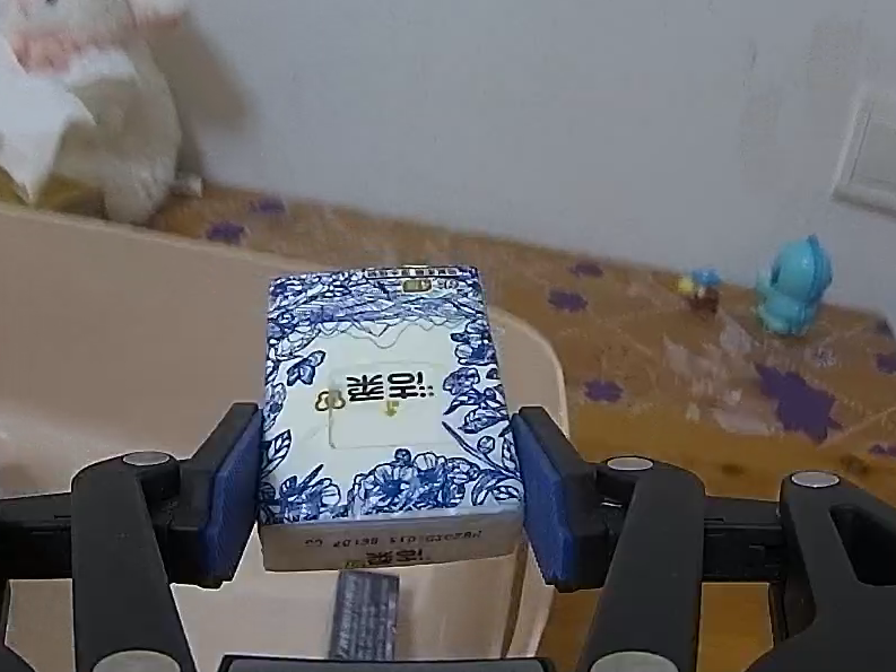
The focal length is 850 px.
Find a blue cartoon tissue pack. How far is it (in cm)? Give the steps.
Position in the image: (386, 420)
Edges: (264, 422), (507, 411)
Size in pixels = √((507 − 264)² + (422 − 411)²) = 243 px
Real size ≈ 3.9 cm
Depth = focal length × real size / size in pixels = 850 × 3.9 / 243 = 13.6 cm
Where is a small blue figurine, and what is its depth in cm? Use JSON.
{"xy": [801, 273], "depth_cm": 54.8}
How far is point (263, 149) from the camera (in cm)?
67.9
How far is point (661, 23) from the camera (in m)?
0.570
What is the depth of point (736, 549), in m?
0.086
